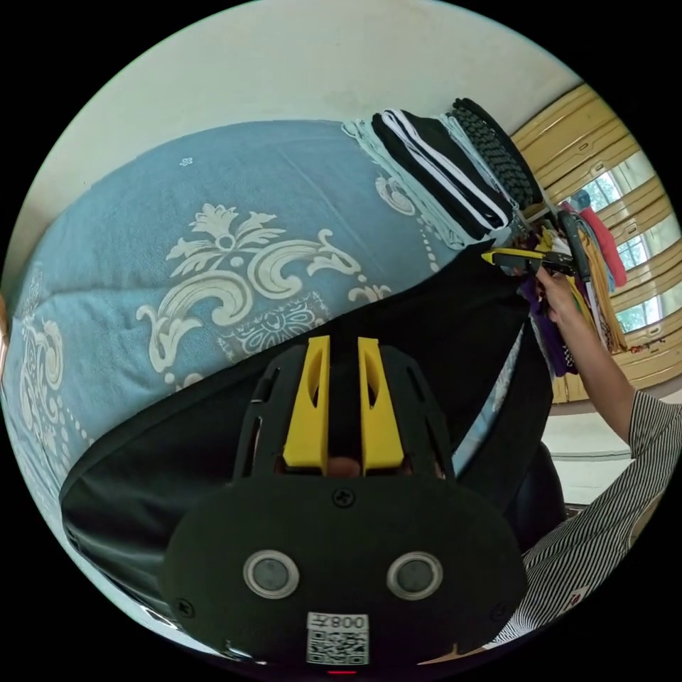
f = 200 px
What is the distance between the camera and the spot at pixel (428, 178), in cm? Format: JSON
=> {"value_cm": 33.3}
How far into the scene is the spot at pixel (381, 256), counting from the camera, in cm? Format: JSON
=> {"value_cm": 31.0}
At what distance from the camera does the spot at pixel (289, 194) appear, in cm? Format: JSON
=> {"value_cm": 27.1}
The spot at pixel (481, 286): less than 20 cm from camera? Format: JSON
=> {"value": false}
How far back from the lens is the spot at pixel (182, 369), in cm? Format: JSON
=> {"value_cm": 18.1}
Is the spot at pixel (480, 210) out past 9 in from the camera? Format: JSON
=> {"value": true}
